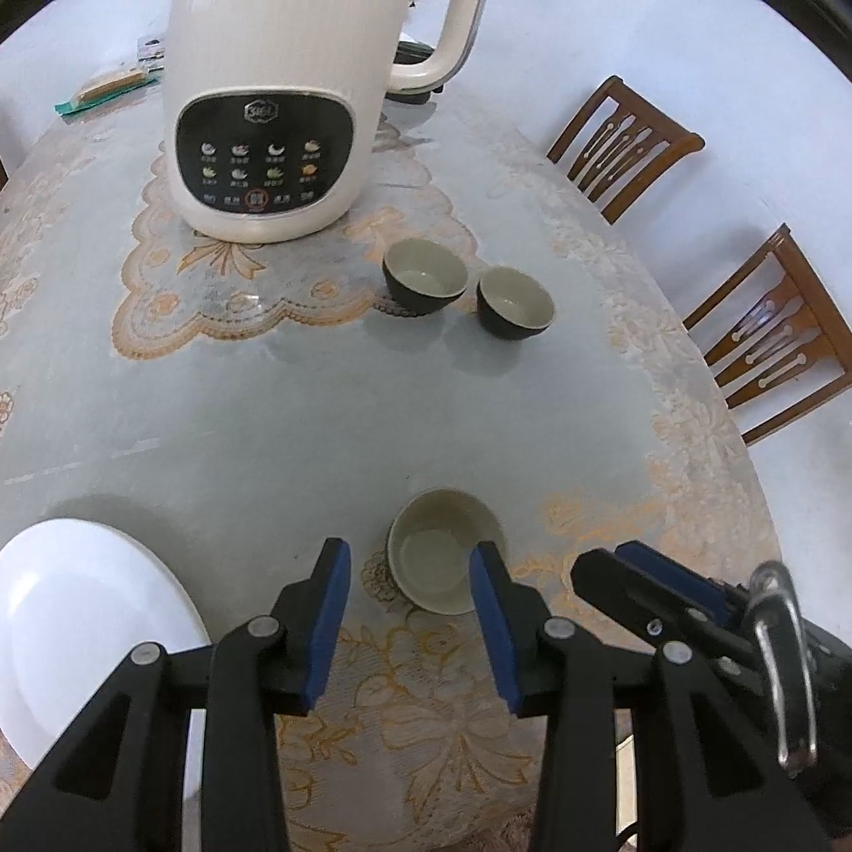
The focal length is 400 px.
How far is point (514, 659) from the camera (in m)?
0.071
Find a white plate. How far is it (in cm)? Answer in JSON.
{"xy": [89, 628], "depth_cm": 14.0}
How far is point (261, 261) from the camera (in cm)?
25.9
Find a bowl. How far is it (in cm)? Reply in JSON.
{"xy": [447, 556], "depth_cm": 21.0}
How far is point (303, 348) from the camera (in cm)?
23.8
